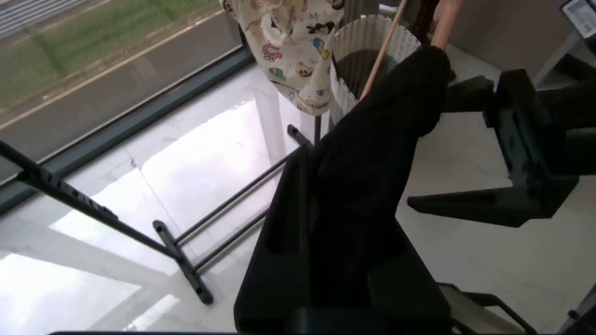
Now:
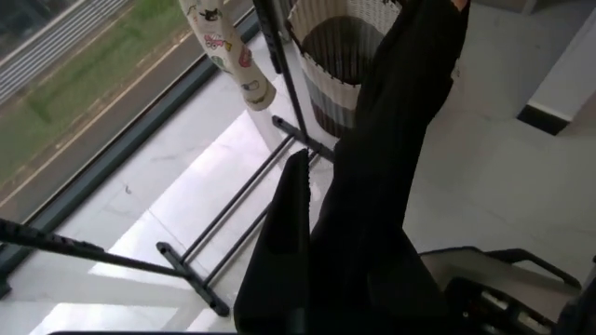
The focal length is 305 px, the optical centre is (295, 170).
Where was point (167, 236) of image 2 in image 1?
[164, 216]
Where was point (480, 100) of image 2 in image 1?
[479, 154]
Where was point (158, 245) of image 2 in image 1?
[155, 223]
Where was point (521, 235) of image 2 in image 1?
[492, 283]
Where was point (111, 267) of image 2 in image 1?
[102, 235]
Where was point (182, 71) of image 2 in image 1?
[211, 61]
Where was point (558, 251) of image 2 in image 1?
[521, 303]
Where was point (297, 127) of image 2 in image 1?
[311, 139]
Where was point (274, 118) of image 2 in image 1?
[289, 127]
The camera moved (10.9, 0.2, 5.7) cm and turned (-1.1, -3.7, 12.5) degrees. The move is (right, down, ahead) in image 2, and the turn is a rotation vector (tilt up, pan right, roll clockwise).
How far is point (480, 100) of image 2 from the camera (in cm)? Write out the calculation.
Match in image 1: (479, 154)
Lens distortion: small
With the camera's turn undone = (479, 154) rotated by (1.1, 3.7, -12.5) degrees = (498, 104)
Parallax in x = 498 - 480 = 18 px
Pixels from centre = 498 - 295 = 203 px
Depth = (focal length * move right - pixels from centre * move ahead) / parallax = (305 * 10.9 - 203 * 5.7) / 18 = (3324.5 - 1157.1) / 18 = 2167.4 / 18 = 120.4 cm
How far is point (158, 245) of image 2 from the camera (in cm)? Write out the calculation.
Match in image 1: (155, 223)
Lens distortion: small
With the camera's turn undone = (155, 223) rotated by (1.1, 3.7, -12.5) degrees = (192, 242)
Parallax in x = 192 - 158 = 34 px
Pixels from centre = 192 - 295 = -103 px
Depth = (focal length * move right - pixels from centre * move ahead) / parallax = (305 * 10.9 - (-103) * 5.7) / 34 = (3324.5 - (-587.1)) / 34 = 3911.6 / 34 = 115.0 cm
